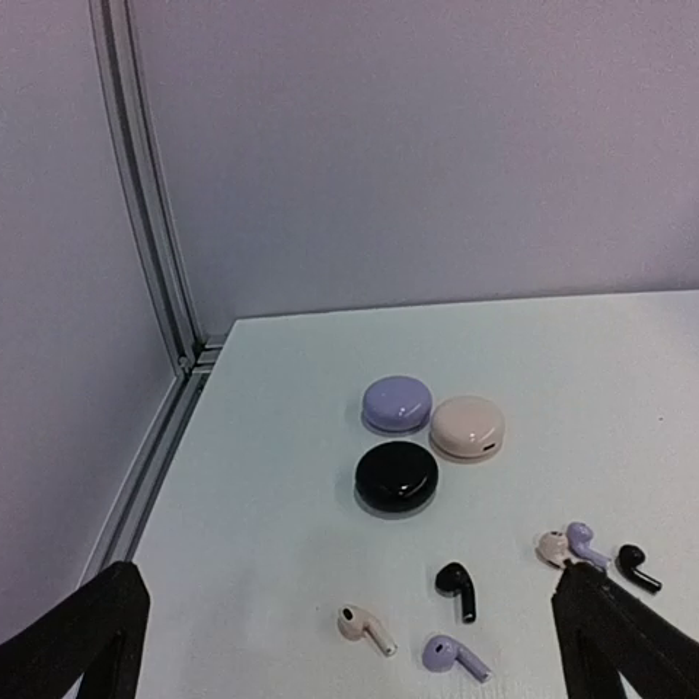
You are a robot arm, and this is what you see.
Query: What direction should the gripper shift laterally to get farther from the round black charging case at (396, 474)?
Result: left
Query: Assuming the fingertips can cover 10 cm in a straight line, is the lid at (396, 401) close enough for them to reach?
Result: No
